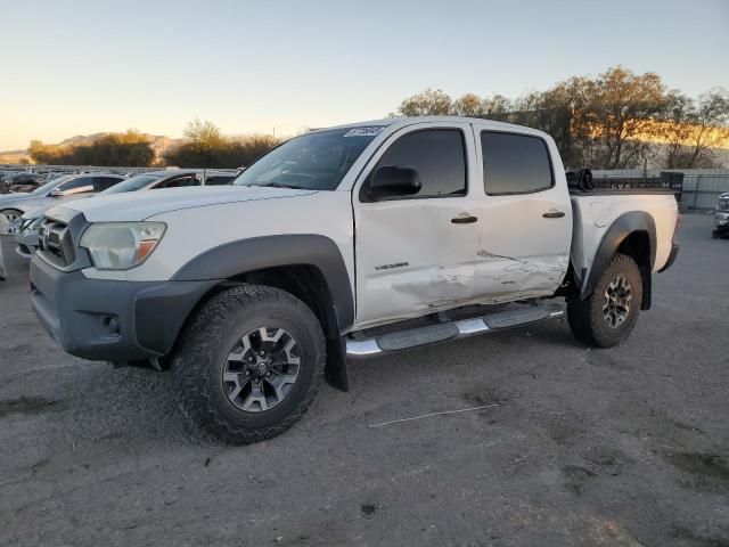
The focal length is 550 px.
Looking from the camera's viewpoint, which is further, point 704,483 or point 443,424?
point 443,424

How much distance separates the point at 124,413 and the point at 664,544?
3.14 metres

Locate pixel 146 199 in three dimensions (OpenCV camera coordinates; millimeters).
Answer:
(-1280, -431, 3227)

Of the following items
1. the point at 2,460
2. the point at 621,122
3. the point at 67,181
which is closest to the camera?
the point at 2,460

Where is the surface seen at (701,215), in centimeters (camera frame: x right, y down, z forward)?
(1528, -261, 2495)

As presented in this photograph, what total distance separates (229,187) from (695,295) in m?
6.68

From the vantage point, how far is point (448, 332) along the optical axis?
4.00 metres

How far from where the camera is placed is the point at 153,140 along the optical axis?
75.4 meters

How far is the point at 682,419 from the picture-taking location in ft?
12.0

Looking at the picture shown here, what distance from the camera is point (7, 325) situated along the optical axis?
5707 millimetres

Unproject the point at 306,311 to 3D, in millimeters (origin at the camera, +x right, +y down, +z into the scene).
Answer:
(-348, 231, 3324)

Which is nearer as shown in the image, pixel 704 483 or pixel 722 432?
pixel 704 483

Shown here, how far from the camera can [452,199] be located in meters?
3.90

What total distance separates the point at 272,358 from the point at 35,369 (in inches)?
94.2

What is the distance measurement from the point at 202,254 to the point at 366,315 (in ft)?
3.81

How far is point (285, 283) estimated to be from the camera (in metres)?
3.51

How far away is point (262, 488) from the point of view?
278cm

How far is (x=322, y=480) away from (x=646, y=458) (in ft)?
6.03

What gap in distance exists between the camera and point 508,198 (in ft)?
13.9

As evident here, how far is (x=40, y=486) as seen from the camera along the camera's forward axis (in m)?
2.77

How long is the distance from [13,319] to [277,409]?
425 centimetres

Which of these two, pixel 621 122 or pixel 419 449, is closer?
pixel 419 449

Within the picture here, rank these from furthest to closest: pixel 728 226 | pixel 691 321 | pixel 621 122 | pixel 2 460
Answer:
1. pixel 621 122
2. pixel 728 226
3. pixel 691 321
4. pixel 2 460
